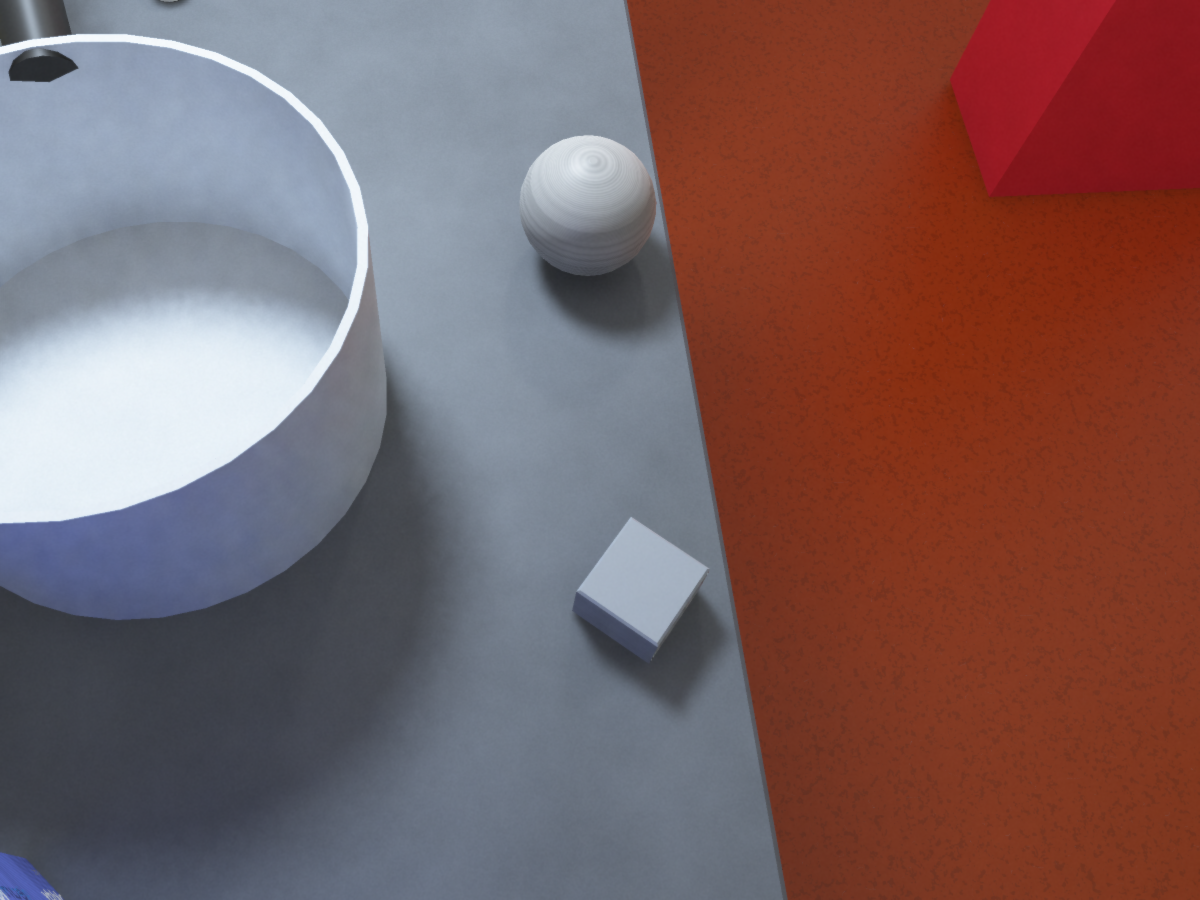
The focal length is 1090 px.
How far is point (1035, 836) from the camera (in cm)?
118.0
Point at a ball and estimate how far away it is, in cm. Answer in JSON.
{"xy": [587, 205], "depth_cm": 39.9}
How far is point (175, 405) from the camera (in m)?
0.40
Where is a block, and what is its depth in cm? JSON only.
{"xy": [639, 589], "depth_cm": 36.3}
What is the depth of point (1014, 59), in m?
1.46
